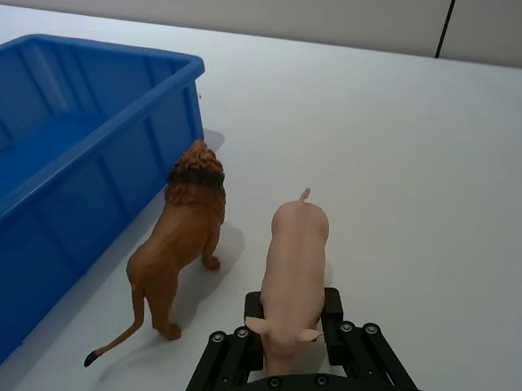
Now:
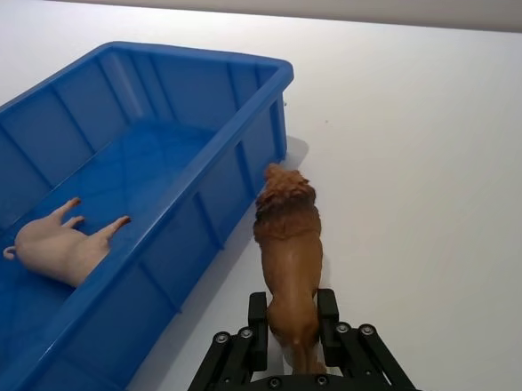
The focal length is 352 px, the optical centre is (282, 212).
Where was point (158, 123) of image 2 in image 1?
[83, 116]
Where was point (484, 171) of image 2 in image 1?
[374, 158]
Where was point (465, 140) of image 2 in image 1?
[362, 135]
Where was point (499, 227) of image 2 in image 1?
[381, 202]
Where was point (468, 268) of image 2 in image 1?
[352, 233]
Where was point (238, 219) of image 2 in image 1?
[152, 197]
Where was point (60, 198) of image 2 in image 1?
out of view
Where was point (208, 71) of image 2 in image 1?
[128, 64]
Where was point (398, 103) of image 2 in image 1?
[309, 105]
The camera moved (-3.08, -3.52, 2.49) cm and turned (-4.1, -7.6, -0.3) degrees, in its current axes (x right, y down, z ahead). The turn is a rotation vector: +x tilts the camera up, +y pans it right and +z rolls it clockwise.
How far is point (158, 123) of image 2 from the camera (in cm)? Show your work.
Match in image 1: (83, 116)
Lens distortion: small
Without the rotation = (83, 116) rotated by (4.1, 7.6, 0.3) degrees = (138, 94)
Disparity in y = 94 − 123 = -29 px
Pixels from centre = 94 − 212 = -118 px
Depth = (focal length × move down − pixels from centre × move ahead) ÷ disparity = (352 × (-3.52) − (-118) × 2.49) ÷ (-29) = (-1239.04 − (-293.82)) ÷ (-29) = -945.22 ÷ (-29) = 32.6 cm
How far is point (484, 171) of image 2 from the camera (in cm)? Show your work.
Match in image 1: (374, 158)
Lens distortion: small
Without the rotation = (374, 158) rotated by (4.1, 7.6, 0.3) degrees = (428, 129)
Disparity in x = 428 − 484 = -56 px
Pixels from centre = 428 − 282 = 146 px
Depth = (focal length × move right − pixels from centre × move ahead) ÷ disparity = (352 × (-3.08) − 146 × 2.49) ÷ (-56) = (-1084.16 − 363.54) ÷ (-56) = -1447.7 ÷ (-56) = 25.9 cm
